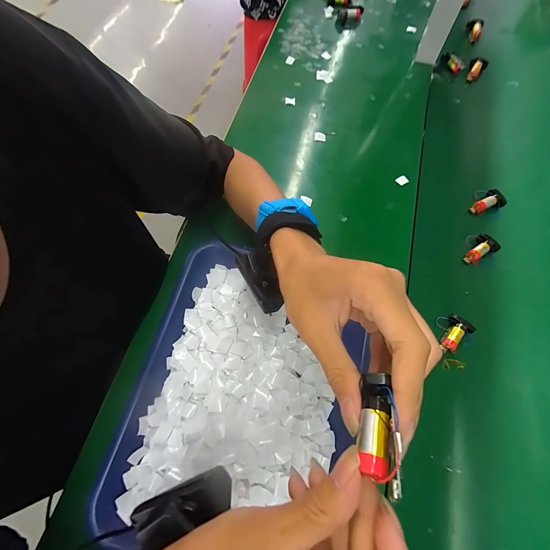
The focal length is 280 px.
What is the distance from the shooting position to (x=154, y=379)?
1.082ft

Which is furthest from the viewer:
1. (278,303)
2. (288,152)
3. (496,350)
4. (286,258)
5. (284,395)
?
(288,152)

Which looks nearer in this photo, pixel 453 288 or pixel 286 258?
pixel 286 258

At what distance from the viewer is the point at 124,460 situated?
0.301 meters

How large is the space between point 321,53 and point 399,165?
1.028 feet

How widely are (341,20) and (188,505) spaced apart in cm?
85.8

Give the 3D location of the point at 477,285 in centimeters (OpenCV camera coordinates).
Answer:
(29.8, 1.5, 41.7)

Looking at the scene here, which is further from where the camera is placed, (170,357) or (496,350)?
(496,350)

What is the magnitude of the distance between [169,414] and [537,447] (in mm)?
429

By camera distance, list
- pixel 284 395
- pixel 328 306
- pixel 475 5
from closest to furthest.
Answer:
pixel 328 306, pixel 284 395, pixel 475 5

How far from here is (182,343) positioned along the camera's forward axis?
34.9 centimetres

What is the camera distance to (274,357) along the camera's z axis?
354mm

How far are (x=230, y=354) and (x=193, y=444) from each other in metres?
0.104

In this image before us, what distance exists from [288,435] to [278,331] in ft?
0.390

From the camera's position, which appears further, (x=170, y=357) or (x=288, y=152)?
(x=288, y=152)

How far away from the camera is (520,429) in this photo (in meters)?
0.339

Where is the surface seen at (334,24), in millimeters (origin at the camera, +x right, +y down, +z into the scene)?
(133, -558, 630)

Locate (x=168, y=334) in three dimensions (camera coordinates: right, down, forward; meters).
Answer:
(-0.132, 0.074, 0.352)

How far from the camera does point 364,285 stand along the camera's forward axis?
0.157 meters

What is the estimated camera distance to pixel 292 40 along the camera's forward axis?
0.593 meters

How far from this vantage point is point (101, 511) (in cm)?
27.8

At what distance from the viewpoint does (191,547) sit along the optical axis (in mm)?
145

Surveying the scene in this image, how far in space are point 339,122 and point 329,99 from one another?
62mm
